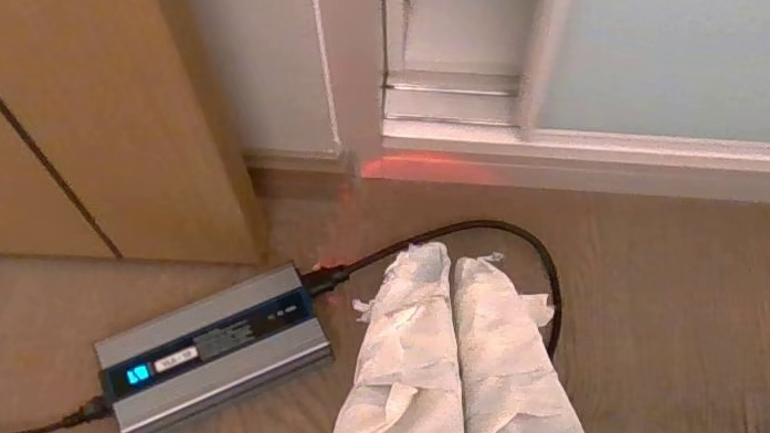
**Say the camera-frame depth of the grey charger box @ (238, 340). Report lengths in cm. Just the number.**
74.3

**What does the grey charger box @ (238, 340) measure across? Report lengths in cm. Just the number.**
11.3

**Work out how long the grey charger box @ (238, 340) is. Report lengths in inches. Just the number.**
8.9

